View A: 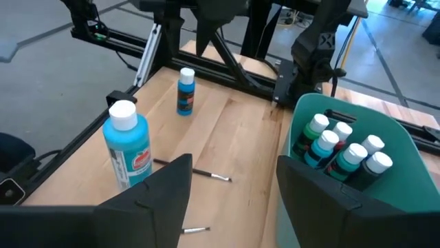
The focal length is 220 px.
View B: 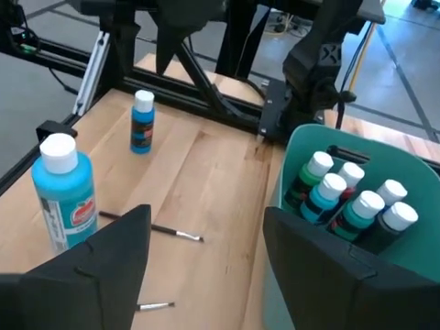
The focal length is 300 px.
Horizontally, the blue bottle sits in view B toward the left.
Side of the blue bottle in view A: left.
